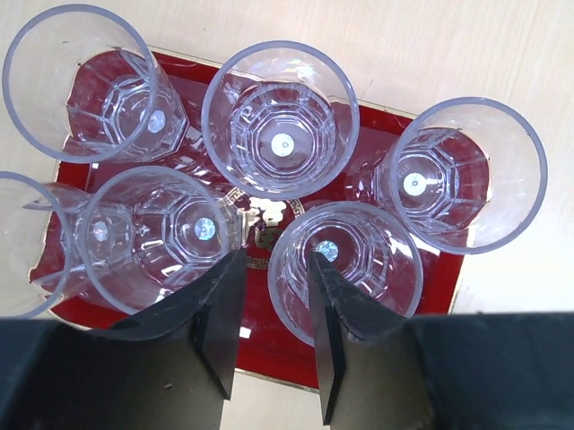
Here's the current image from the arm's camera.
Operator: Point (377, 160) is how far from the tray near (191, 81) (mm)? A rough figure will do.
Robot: approximately 121 mm
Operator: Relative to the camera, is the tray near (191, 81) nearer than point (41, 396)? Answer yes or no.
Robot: no
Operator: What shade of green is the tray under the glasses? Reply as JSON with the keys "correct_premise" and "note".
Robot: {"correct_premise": false, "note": "The tray is red, not green."}
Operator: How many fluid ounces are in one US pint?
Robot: One US pint is 16 US fluid ounces.
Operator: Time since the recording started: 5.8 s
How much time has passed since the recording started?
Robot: 5.8 seconds
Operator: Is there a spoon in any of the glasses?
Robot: No, there is no spoon in any of the glasses.
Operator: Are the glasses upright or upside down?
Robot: Upright, open ends up
